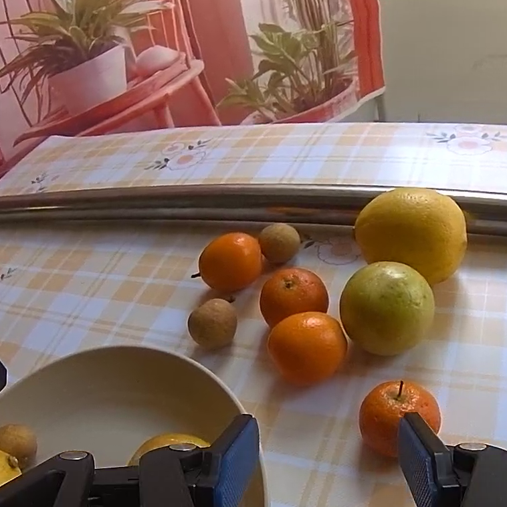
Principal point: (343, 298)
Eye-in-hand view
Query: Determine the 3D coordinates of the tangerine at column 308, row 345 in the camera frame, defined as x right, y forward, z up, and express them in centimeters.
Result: (-0.9, 24.0, -1.8)
